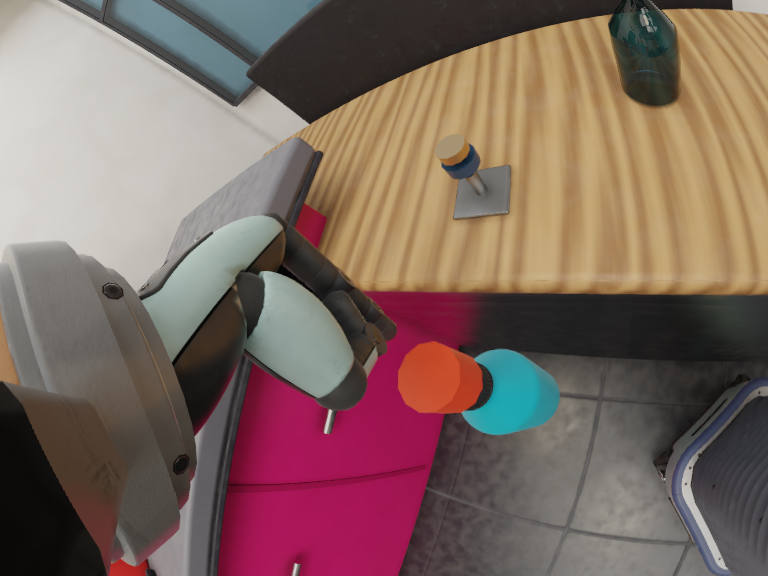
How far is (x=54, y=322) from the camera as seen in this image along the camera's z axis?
2.3 centimetres

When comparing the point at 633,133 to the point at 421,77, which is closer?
the point at 633,133

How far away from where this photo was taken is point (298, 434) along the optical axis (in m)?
0.622

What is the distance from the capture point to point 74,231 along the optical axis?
93.6 centimetres

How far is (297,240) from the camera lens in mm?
119

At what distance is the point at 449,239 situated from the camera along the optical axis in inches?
17.94

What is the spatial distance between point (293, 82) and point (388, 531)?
5.153 feet

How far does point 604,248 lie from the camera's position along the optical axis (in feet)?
1.000

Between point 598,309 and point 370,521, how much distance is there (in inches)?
34.34

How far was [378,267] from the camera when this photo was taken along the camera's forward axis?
0.529 meters

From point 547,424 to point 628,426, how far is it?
0.277 m

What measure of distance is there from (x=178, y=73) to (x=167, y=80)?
7.4cm

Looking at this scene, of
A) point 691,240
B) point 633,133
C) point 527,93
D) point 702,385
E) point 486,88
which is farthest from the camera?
point 702,385

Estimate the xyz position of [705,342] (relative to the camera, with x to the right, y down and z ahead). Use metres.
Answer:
(0.728, 0.123, 0.438)

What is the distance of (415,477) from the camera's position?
0.971 meters

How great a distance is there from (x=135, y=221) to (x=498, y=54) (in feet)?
5.320

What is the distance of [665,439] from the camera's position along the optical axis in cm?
59.7

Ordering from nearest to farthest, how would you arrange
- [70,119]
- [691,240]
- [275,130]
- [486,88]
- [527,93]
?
[691,240] → [527,93] → [486,88] → [70,119] → [275,130]

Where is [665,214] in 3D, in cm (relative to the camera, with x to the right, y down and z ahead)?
(33.3, -8.7, 26.0)

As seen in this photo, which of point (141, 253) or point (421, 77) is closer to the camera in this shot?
point (421, 77)

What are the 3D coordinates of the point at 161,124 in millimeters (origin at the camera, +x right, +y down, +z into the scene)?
(-1182, -869, 1221)

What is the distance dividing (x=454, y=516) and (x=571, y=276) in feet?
3.401

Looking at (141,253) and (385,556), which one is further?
(141,253)
